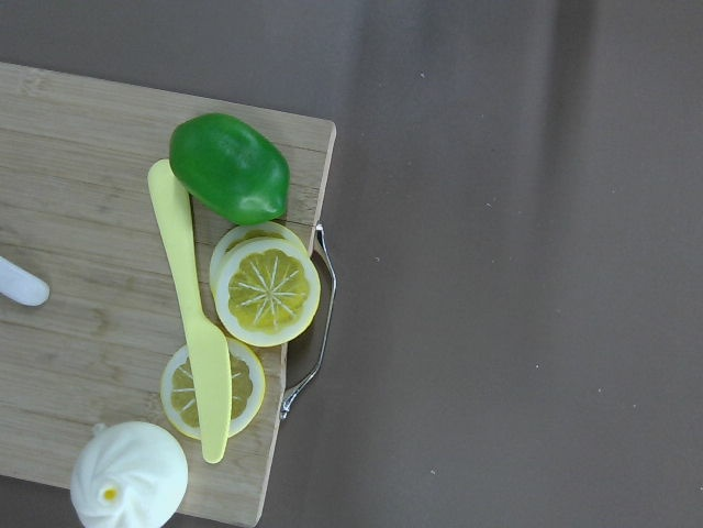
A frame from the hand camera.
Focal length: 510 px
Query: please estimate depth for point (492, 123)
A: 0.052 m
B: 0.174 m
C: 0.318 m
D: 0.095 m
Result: C: 0.318 m
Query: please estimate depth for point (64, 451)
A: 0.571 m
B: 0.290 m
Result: B: 0.290 m
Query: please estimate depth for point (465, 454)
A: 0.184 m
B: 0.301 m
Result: B: 0.301 m
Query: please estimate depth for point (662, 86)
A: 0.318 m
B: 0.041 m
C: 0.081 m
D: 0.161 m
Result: A: 0.318 m
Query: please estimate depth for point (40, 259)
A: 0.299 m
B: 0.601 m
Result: A: 0.299 m
